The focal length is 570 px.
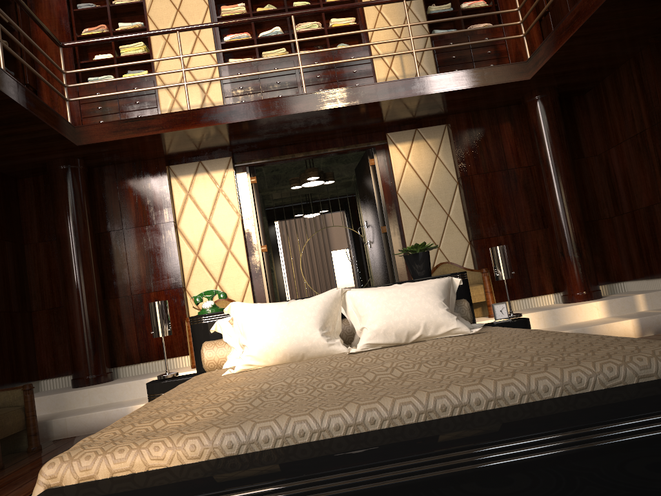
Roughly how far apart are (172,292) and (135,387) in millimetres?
1000

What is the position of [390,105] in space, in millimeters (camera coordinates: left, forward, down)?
(-519, 4922, -1224)

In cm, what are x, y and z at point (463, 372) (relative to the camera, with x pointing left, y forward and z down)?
(-32, 135, 29)

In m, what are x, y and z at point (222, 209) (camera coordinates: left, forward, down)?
(1.01, 5.36, -0.36)

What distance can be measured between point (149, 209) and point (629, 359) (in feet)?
15.3

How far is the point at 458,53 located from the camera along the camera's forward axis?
224 inches

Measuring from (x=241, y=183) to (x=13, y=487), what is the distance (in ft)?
11.1

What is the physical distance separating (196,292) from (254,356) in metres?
3.09

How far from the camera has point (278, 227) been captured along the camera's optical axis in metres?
7.30

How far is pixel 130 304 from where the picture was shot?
5.14 meters

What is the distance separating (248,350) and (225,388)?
1.73 feet

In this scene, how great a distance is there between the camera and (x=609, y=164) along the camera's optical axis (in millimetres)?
5285

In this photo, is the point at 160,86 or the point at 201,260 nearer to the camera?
the point at 160,86

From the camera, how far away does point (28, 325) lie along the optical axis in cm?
500

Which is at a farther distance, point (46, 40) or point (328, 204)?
point (328, 204)

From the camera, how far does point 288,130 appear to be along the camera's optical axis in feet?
16.8

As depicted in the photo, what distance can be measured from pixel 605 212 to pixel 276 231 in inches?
149

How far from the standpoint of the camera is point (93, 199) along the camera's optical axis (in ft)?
17.2

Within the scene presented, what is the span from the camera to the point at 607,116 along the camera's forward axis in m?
5.21

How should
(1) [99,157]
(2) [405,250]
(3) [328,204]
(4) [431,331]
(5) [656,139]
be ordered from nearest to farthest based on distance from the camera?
(4) [431,331], (2) [405,250], (5) [656,139], (1) [99,157], (3) [328,204]

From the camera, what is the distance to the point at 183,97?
5.46m

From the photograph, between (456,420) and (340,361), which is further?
(340,361)

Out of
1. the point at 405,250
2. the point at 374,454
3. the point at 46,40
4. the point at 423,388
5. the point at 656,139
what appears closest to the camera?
the point at 374,454
